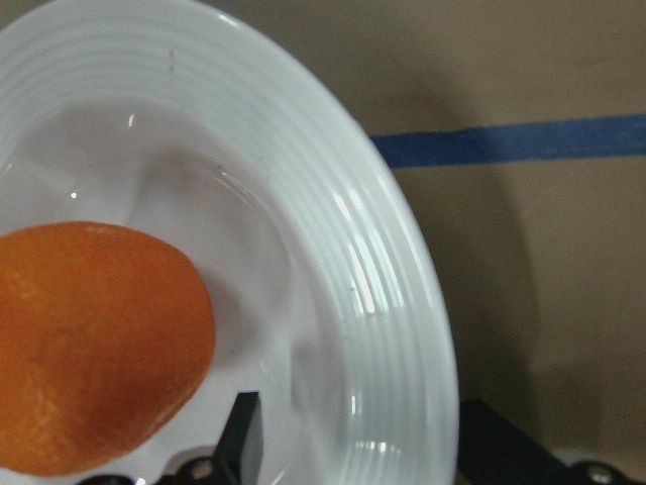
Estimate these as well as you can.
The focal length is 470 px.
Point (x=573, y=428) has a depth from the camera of 5.0 inches.
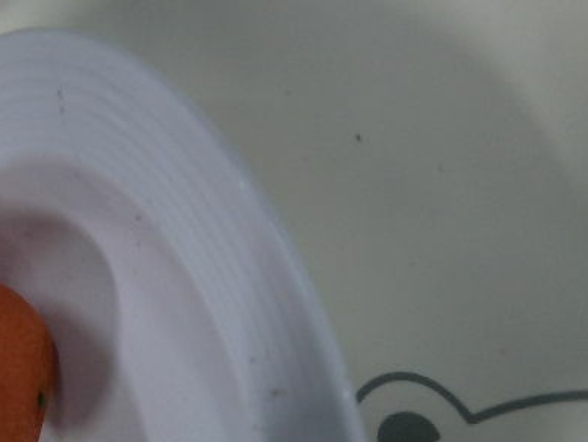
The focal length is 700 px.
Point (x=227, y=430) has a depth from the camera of 6.9 inches.
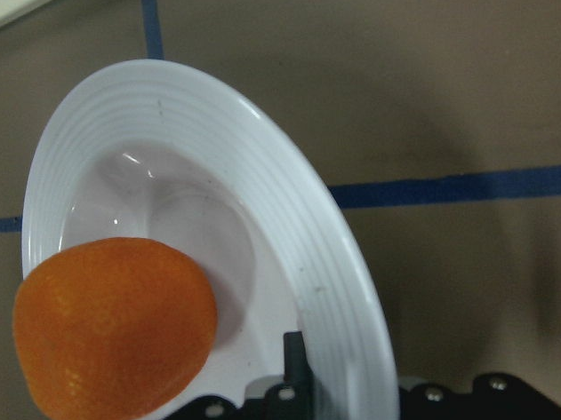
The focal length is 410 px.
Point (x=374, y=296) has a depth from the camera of 4.5 inches.
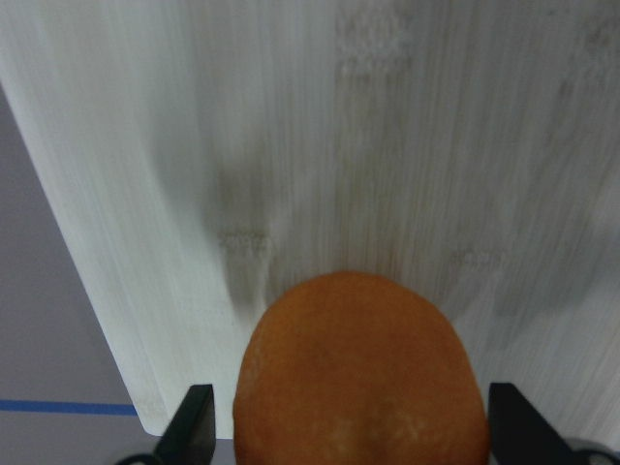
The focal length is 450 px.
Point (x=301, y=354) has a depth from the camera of 4.5 inches.
